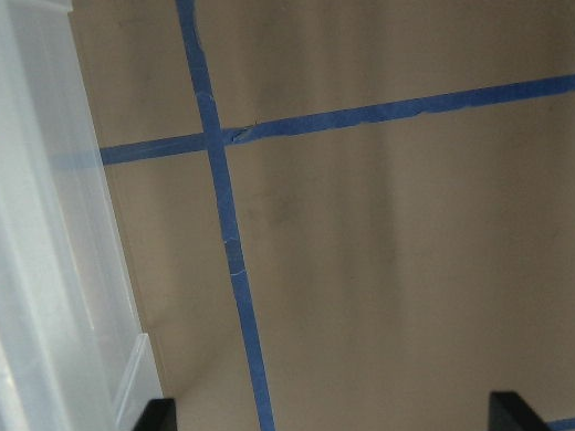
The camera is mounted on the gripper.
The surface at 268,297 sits 32.6 cm from the camera.
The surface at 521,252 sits 32.5 cm from the camera.
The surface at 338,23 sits 28.2 cm from the camera.
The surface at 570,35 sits 28.9 cm from the camera.
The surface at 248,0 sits 27.6 cm from the camera.
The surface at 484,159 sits 30.7 cm from the camera.
